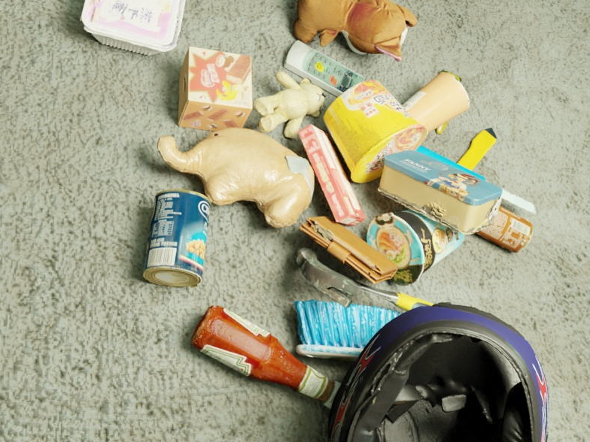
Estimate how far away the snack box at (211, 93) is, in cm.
101.5
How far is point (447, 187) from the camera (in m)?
0.980
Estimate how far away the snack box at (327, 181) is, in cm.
103.3
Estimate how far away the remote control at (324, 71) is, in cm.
114.6
